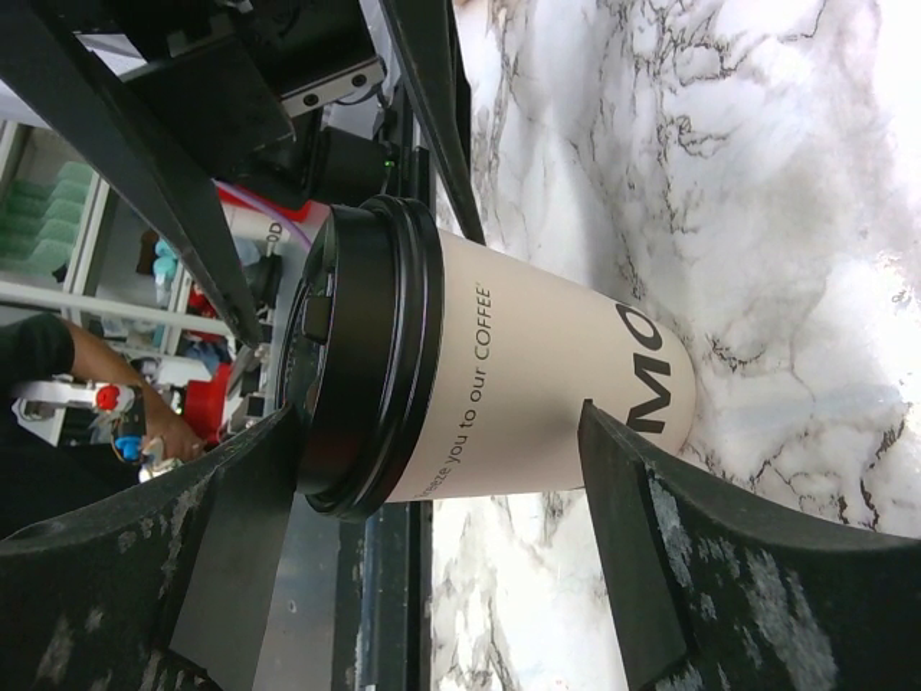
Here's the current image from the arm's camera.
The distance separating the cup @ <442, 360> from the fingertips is 29 millimetres.
